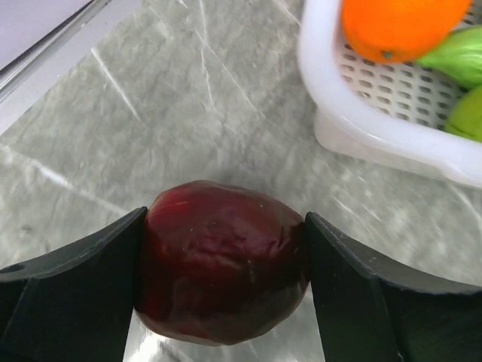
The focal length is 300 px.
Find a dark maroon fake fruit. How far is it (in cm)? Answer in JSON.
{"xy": [222, 259], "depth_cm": 10.9}
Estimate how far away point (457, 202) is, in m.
0.215
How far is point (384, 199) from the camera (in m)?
0.210
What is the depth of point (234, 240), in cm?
11.0
